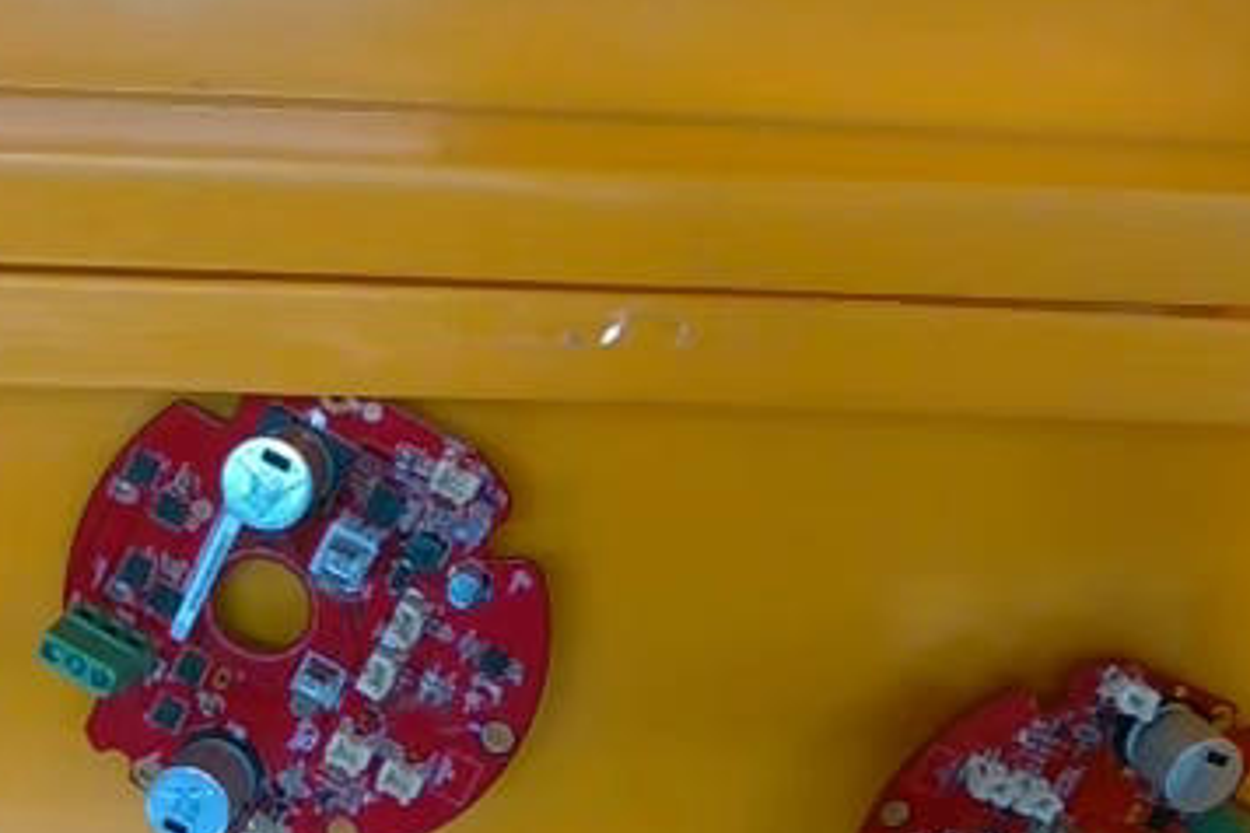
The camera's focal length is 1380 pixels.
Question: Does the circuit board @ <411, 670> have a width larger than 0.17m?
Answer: Nope.

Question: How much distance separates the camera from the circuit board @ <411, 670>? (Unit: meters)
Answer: Around 0.255m.

